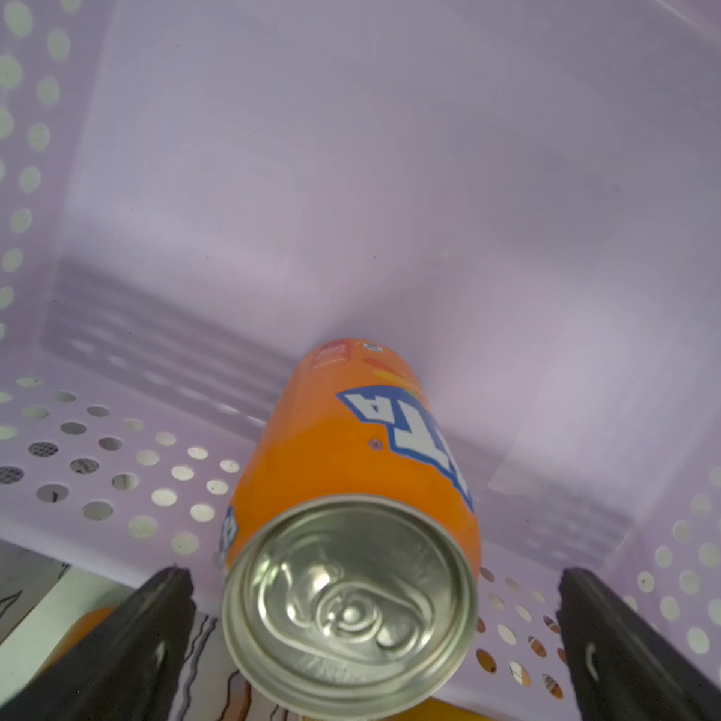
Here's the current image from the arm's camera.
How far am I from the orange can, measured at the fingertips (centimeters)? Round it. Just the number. 2
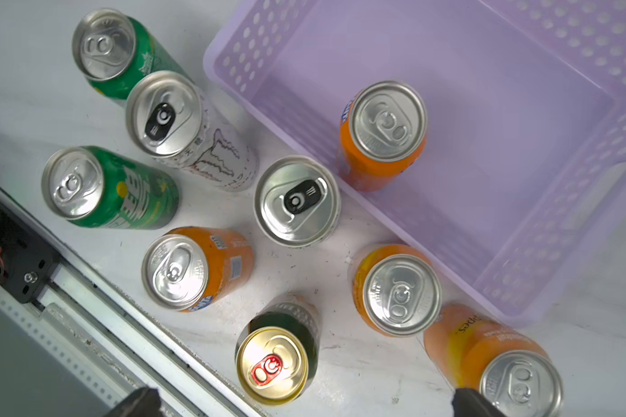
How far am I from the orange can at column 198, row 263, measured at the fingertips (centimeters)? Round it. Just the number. 16
